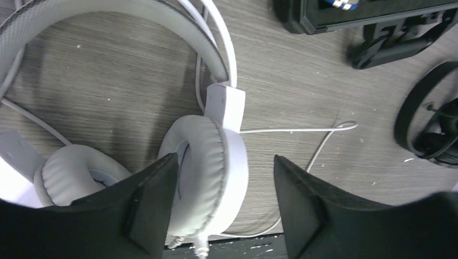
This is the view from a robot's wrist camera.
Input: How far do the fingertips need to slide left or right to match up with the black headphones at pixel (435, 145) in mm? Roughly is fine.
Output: 353 to the right
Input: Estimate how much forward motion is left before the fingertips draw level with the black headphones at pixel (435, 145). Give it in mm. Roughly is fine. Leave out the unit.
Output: 150
